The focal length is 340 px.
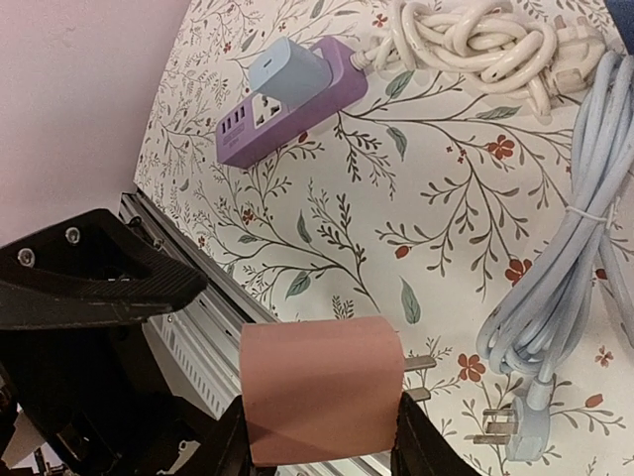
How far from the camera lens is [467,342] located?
18.2cm

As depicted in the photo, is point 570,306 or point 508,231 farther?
point 508,231

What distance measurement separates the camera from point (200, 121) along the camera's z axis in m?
0.407

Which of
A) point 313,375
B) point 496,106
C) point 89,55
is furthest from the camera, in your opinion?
point 89,55

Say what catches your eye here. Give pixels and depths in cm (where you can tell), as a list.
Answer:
- pink plug (322,381): 8.0 cm
- pale blue cable (565,298)

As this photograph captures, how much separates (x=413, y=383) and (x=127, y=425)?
0.172 meters

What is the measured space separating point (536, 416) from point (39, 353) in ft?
0.708

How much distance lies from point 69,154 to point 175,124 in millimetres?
261

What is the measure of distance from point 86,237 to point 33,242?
0.070 feet

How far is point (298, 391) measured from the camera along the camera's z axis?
7.9cm

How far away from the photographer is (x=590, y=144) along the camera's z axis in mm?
111

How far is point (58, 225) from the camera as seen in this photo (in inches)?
3.87

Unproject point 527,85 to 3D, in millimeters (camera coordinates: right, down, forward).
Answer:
(111, -80, 143)

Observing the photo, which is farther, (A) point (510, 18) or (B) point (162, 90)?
(B) point (162, 90)

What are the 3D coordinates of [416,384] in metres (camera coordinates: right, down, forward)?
(0.064, 0.097, 0.201)

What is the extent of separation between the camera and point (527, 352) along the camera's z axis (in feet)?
0.496

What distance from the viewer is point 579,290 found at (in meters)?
0.121

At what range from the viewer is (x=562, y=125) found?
0.488ft
